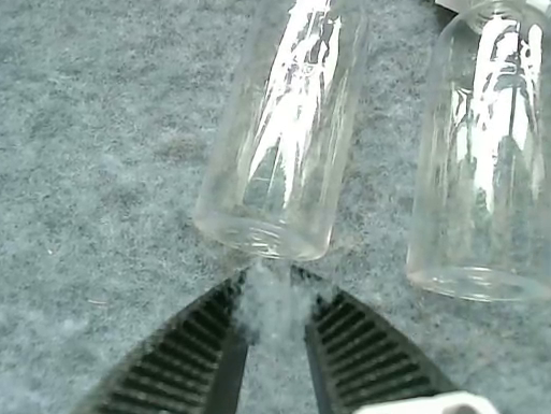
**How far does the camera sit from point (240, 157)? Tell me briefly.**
The distance between the lens and point (240, 157) is 14.5 centimeters.

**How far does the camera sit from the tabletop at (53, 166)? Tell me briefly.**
The distance between the lens and the tabletop at (53, 166) is 18.4 centimeters.

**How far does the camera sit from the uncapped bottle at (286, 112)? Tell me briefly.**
The distance between the lens and the uncapped bottle at (286, 112) is 14.7 centimeters.

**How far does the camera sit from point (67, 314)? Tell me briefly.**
The distance between the lens and point (67, 314) is 16.5 centimeters.

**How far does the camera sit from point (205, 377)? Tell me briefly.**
The distance between the lens and point (205, 377) is 9.4 centimeters.

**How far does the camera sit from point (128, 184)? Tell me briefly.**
The distance between the lens and point (128, 184) is 18.0 centimeters.

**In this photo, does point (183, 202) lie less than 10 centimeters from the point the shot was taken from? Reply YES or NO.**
NO.

